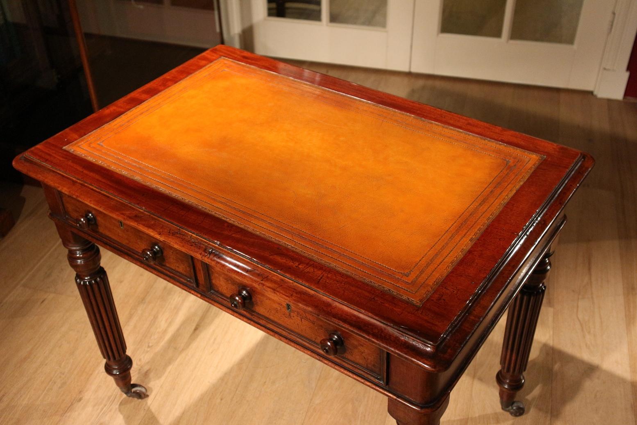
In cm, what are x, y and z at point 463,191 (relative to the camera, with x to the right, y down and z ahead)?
(33, -5, 153)

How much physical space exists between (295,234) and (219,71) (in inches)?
30.8

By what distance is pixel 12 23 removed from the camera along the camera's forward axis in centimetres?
276

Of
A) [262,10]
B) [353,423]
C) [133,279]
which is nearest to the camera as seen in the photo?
[353,423]

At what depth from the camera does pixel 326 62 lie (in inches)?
157

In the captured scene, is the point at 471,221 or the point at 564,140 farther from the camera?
the point at 564,140

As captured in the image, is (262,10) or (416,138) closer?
(416,138)

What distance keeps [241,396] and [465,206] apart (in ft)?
3.46

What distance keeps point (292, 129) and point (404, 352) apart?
2.48 feet

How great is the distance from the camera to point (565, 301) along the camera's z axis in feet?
8.00

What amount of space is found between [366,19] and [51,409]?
2638mm

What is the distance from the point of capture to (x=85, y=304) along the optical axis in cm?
187

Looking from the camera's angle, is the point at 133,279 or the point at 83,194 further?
the point at 133,279

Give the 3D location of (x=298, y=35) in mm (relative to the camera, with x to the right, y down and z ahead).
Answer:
(-116, -1021, 3920)

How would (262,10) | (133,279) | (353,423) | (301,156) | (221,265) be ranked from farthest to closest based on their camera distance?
1. (262,10)
2. (133,279)
3. (353,423)
4. (301,156)
5. (221,265)

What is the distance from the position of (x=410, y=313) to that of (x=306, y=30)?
294cm

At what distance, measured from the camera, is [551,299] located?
96.7 inches

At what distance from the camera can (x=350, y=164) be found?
1619 millimetres

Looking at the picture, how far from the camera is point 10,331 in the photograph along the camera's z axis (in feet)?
7.77

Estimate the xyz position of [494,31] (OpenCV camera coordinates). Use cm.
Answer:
(94, -97, 364)

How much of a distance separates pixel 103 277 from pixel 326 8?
2.44 meters

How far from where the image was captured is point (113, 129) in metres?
1.74

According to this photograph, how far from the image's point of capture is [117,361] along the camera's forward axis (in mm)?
2021
